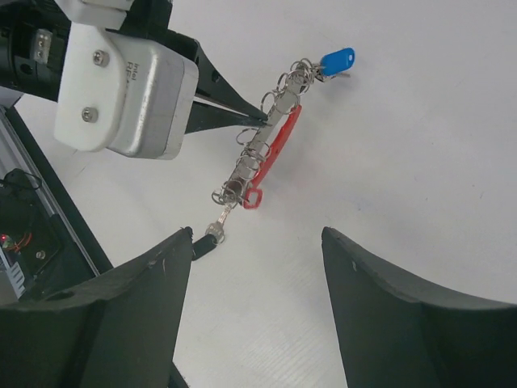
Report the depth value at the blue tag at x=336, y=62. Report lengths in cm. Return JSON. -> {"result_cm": 32.3}
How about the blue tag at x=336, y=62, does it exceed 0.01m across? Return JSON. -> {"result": true}
